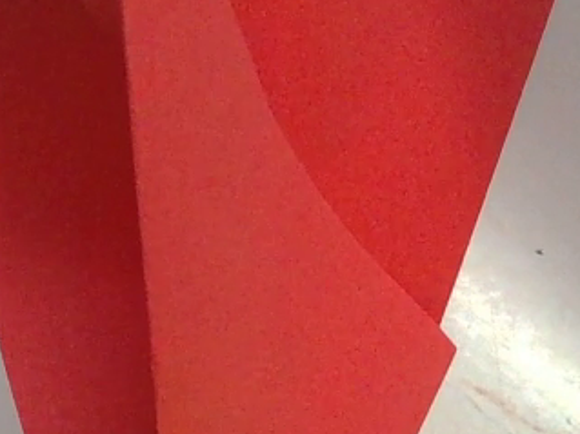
the spot at pixel (528, 111) further than 2.5 inches from cam
Answer yes or no.
Answer:
yes
From the camera, how far is the spot at pixel (22, 113)? [inches]
Answer:
~4.6 inches
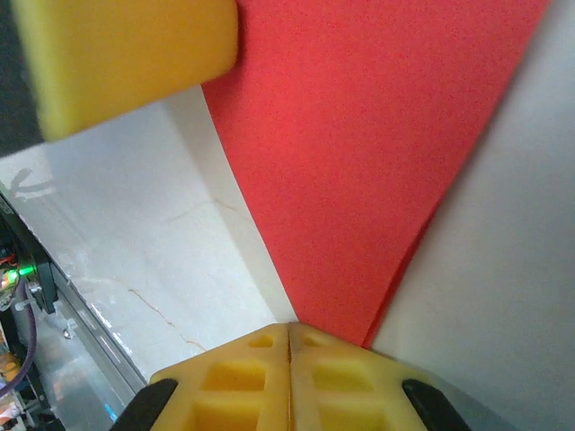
the spot at pixel (425, 281) further than 4 inches from cam
Answer yes or no.
Answer:
no
From the camera, how far is the spot at pixel (508, 167)? [inches]
Answer:
~1.9 inches
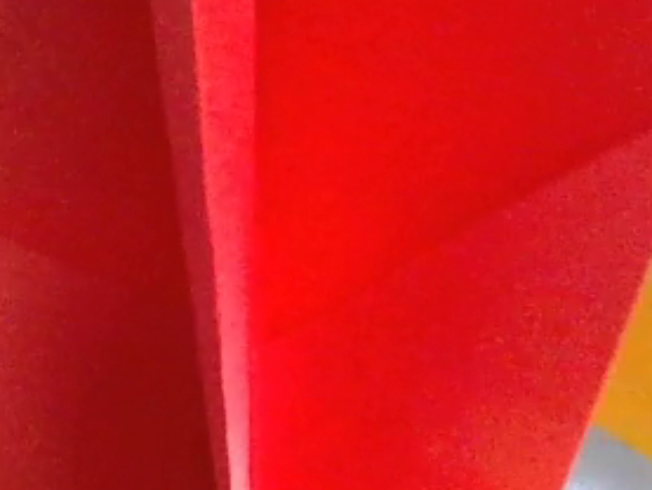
the spot at pixel (57, 333) further than 1 inch from cam
Answer yes or no.
Answer:
yes
From the camera, how far is the spot at pixel (530, 62)? [inches]
Answer:
~3.1 inches
